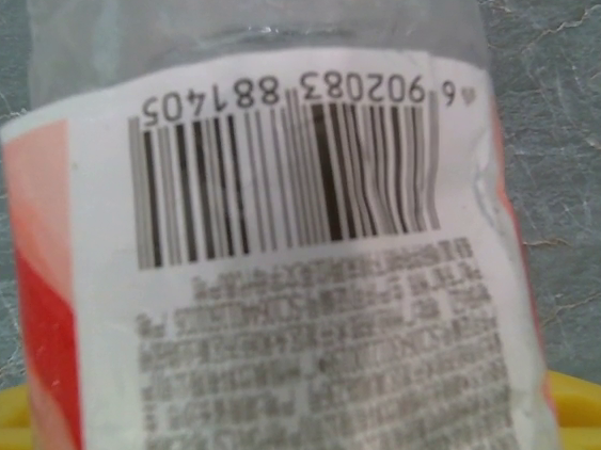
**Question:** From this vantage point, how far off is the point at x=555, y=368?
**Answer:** Approximately 97 millimetres

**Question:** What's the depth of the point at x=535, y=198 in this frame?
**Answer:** Approximately 100 millimetres

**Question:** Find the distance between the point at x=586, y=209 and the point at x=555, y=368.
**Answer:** Approximately 39 millimetres

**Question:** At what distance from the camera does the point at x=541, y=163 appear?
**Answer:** Approximately 100 millimetres

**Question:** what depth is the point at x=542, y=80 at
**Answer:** Approximately 101 millimetres

